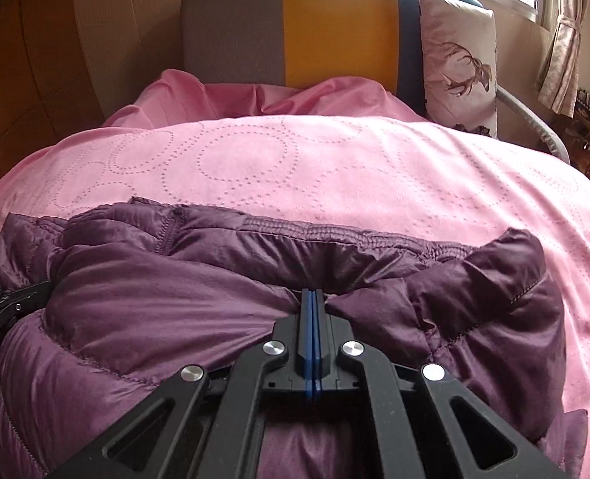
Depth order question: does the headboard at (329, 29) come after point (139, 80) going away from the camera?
no
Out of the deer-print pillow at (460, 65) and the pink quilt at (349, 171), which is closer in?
pink quilt
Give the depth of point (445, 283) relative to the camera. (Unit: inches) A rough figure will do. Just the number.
4
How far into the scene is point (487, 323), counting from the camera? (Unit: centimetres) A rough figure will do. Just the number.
9
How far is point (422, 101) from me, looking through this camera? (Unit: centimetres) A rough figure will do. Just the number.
73
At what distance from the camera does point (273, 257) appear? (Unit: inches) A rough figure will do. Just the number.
5
